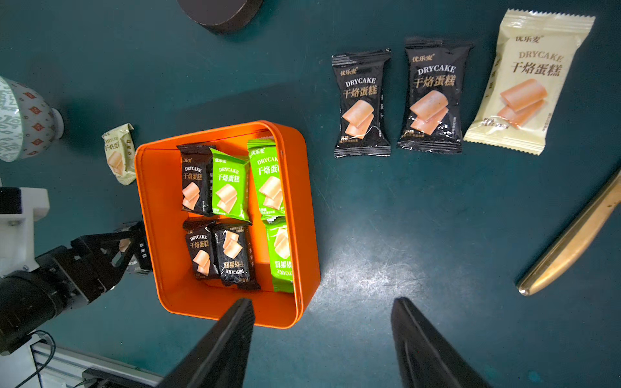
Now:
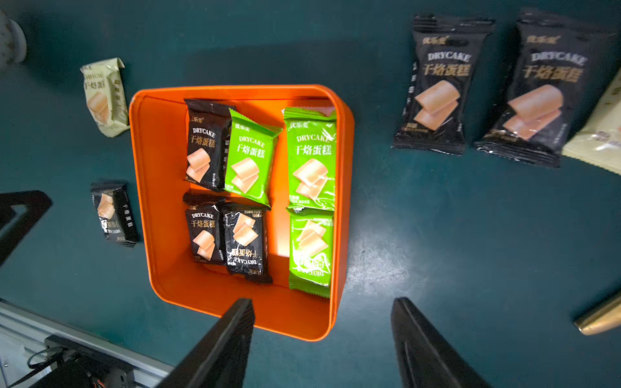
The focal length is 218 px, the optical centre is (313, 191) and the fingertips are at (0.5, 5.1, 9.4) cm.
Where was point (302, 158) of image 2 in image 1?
[263, 177]
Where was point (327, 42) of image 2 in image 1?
[276, 85]
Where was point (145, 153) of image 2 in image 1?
[148, 193]
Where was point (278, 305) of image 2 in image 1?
[265, 306]
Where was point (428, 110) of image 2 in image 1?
[354, 123]
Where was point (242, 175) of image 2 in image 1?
[224, 198]
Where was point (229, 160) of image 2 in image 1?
[214, 188]
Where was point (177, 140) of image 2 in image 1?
[174, 179]
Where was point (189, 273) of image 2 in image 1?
[191, 289]
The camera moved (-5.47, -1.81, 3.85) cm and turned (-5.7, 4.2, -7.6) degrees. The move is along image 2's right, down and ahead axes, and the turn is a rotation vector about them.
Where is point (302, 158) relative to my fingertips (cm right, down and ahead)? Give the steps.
Match in image 1: (263, 177)
Lens distortion: small
With the camera's turn undone = (263, 177) rotated by (5.7, -4.2, 7.6) degrees = (249, 147)
Shift in x = 249 - 302 = -53 px
Pixels from centre = 249 - 313 = -64 px
Depth = (focal length * move right - pixels from centre * move ahead) / shift = (218 * (-5.47) - (-64) * 3.85) / (-53) = (-1192.46 - (-246.4)) / (-53) = -946.06 / (-53) = 17.9 cm
Right of the camera ~ -0.9 cm
Down from the camera ~ -2.5 cm
Offset = (right, down, depth) - fingertips = (-0.9, -2.5, 17.9) - (0.5, 5.1, 9.4) = (-1.4, -7.6, 8.5) cm
Is that point where the fingertips would close? no
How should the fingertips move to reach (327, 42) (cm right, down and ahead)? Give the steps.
Match in image 1: (276, 85)
Lens distortion: small
With the camera's turn undone = (276, 85) rotated by (5.7, -4.2, 7.6) degrees = (274, 50)
Shift in x = 274 - 327 = -53 px
Pixels from centre = 274 - 313 = -39 px
Depth = (focal length * move right - pixels from centre * move ahead) / shift = (218 * (-5.47) - (-39) * 3.85) / (-53) = (-1192.46 - (-150.15)) / (-53) = -1042.31 / (-53) = 19.7 cm
Right of the camera ~ 1.3 cm
Down from the camera ~ -12.6 cm
Offset = (right, down, depth) - fingertips = (1.3, -12.6, 19.7) - (0.5, 5.1, 9.4) = (0.8, -17.7, 10.3) cm
Is that point where the fingertips would close? no
